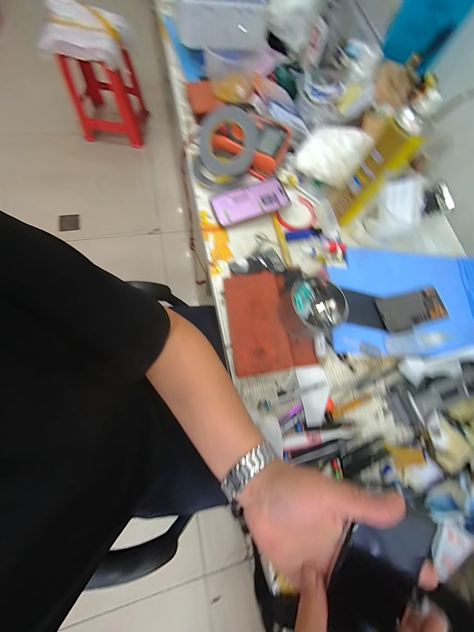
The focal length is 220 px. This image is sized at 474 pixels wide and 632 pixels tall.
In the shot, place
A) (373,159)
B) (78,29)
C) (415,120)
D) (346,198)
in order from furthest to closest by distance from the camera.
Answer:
(78,29) → (346,198) → (373,159) → (415,120)

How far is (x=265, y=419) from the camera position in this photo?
1.183 ft

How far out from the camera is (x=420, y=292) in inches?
17.76

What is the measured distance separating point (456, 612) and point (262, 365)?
395mm

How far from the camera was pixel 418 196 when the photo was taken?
0.46m

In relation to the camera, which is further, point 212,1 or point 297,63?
point 297,63

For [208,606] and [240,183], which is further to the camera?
[208,606]

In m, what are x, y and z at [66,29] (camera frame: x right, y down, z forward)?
(-0.850, -1.431, 1.094)

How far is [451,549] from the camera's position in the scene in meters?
0.33

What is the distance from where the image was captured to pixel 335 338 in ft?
1.30

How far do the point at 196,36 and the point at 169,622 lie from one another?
1945 mm

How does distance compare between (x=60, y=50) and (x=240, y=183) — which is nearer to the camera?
(x=240, y=183)

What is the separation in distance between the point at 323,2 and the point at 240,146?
1.633ft

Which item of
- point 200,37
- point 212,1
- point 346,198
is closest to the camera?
point 346,198

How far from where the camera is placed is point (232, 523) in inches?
39.05

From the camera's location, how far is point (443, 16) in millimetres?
539

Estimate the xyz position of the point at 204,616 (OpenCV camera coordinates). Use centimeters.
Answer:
(-12.4, 115.8, 84.3)

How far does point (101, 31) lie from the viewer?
3.582ft

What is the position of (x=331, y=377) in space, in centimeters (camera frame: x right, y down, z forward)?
(17.3, 11.2, 40.1)

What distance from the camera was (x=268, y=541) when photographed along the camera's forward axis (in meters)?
0.21

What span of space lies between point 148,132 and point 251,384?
1981 mm

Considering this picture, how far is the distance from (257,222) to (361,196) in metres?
0.21

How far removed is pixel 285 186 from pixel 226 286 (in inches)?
11.74
